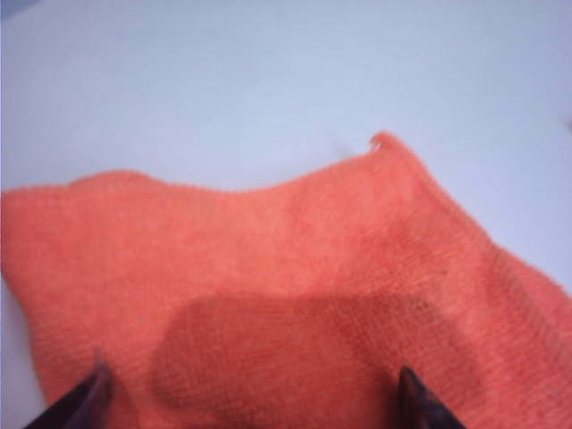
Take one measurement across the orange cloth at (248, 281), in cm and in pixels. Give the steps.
Real span: about 17.1 cm
Edge pixels: (6, 281), (550, 281)
Span in the image = 550 - 6 = 544 px
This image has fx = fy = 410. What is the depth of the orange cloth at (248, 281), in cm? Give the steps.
Distance from the camera = focal length * real span / span in the image = 410 * 17.1 / 544 = 12.9 cm
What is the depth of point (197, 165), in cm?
18.8
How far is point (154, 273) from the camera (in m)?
0.122
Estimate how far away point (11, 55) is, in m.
0.241
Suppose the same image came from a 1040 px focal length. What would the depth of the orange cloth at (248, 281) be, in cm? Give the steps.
Distance from the camera = focal length * real span / span in the image = 1040 * 17.1 / 544 = 32.7 cm
